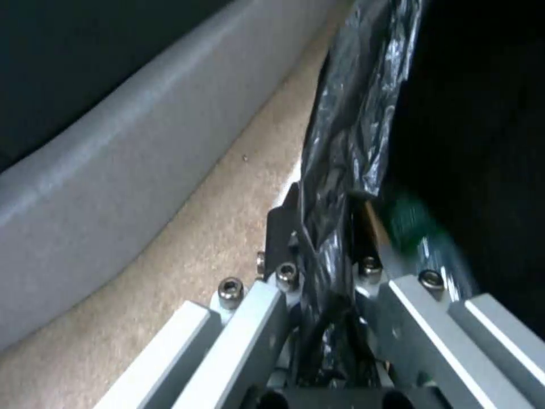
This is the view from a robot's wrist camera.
Depth to the spot at column 171, row 101, please. Answer in meters. Tell me briefly.
That's 0.377 metres.
How far is the spot at column 95, row 225 from the spot at column 63, row 318? Answer in meters. Tell me briefly.
Estimated: 0.138 metres.
Give me the range from the camera to the spot at column 200, row 163. Answer in meters. Tell me briefly.
I'd say 0.471 metres.
how far the spot at column 76, row 106 from the spot at column 171, row 101
Answer in meters. Tell me briefly.
Roughly 0.110 metres.
Give me the range from the camera to the spot at column 63, row 318. Answer in meters. Tell me briefly.
That's 0.406 metres.
Tell me the depth offset from the spot at column 60, row 108 to the spot at column 95, row 225. Answer in meters. Tell me briefly.
About 0.062 metres further away.
distance from the spot at column 200, row 163 to the spot at column 125, row 174? Answer in meters. Tell me briefly.
Best guess: 0.132 metres.
Report the depth value at the spot at column 125, row 174. Answer in meters. Tell me briefly.
It's 0.362 metres away.
